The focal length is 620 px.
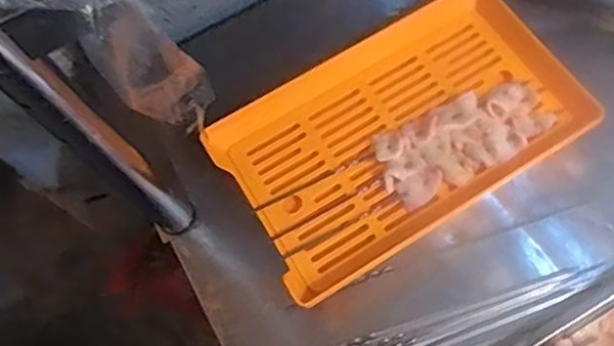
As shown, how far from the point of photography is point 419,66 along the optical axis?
65.7 cm

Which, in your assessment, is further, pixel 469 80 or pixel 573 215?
pixel 469 80

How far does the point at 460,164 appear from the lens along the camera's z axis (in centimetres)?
59.5

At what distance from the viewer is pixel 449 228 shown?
23.17 inches

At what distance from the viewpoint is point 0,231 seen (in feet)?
5.522

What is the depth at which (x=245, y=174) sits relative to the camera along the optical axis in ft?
2.113

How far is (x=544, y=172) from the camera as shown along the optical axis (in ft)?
1.981

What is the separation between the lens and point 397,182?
1.973 ft

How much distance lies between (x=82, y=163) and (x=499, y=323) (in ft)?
2.189

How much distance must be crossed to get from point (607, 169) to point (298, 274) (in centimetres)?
32.1

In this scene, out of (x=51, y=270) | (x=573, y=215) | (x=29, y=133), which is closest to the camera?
(x=573, y=215)

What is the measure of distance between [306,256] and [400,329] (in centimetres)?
11.2

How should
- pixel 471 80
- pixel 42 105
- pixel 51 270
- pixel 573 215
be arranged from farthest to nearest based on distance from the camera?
1. pixel 51 270
2. pixel 471 80
3. pixel 573 215
4. pixel 42 105

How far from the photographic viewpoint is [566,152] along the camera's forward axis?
60.5 centimetres

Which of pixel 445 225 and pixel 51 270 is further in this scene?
pixel 51 270

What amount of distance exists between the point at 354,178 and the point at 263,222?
0.098 metres

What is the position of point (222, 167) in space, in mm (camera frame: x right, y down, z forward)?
(-80, -5, 639)

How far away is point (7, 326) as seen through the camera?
62.77 inches

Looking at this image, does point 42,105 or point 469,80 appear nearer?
point 42,105

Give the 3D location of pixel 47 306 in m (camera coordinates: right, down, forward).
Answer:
(-0.605, 0.321, 1.598)

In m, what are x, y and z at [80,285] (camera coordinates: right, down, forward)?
(-0.526, 0.271, 1.583)

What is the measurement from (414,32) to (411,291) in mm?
277

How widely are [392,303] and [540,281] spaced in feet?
0.462
